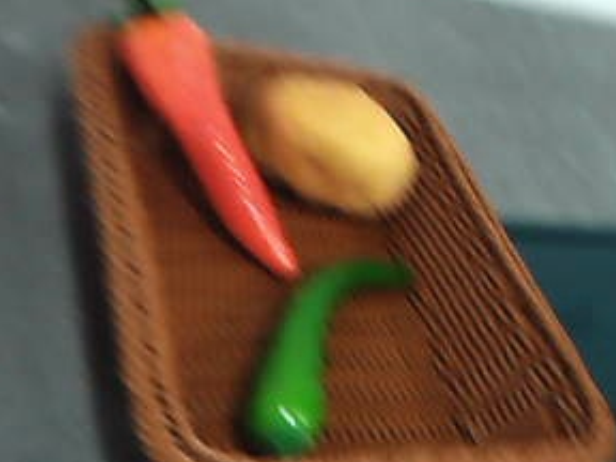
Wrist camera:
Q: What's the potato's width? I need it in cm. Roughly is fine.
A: 6 centimeters
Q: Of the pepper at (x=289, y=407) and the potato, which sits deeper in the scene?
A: the potato
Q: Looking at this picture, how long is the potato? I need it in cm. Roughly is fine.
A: 9 centimeters
